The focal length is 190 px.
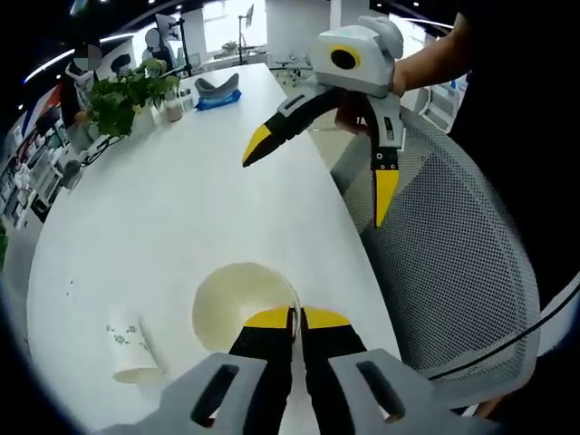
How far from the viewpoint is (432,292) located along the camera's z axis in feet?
0.611

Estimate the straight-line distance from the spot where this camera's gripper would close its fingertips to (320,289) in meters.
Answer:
0.107

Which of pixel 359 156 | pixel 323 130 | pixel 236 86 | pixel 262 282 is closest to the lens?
pixel 262 282

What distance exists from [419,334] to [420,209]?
0.175m

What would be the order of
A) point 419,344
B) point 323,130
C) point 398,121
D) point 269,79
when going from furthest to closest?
point 323,130 > point 269,79 > point 419,344 > point 398,121

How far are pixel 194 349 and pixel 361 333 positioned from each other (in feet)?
0.651

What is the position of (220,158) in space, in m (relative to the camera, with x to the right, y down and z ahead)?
(-0.156, -0.125, 0.372)

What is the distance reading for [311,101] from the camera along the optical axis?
0.179 metres

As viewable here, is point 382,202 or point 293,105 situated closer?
point 382,202

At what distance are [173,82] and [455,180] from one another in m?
0.822

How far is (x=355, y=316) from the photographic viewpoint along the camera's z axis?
0.648 feet

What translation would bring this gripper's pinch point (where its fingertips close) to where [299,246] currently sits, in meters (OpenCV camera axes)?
(0.010, -0.011, 0.130)

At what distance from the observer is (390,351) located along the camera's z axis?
167 mm

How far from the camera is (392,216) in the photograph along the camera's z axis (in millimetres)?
262

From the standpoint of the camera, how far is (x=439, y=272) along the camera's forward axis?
184 millimetres

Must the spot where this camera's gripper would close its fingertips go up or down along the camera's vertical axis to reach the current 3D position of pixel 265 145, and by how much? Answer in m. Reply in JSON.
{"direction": "up", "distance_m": 0.126}

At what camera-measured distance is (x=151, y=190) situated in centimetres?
31.8

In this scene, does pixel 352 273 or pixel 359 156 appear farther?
pixel 359 156

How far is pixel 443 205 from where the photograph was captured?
0.190 metres

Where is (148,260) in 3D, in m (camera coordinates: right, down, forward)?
(-0.226, 0.067, 0.228)

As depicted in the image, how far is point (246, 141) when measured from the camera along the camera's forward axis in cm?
40.9

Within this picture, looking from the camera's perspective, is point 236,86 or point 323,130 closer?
point 236,86

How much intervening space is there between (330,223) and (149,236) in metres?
0.299

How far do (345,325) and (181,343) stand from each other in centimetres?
20.9

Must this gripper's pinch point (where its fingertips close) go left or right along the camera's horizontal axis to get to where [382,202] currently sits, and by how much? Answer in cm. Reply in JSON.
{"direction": "right", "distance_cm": 7.4}

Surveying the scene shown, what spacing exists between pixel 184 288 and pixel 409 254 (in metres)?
0.309

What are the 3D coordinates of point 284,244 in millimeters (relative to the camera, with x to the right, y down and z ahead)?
(-14, 36, 256)
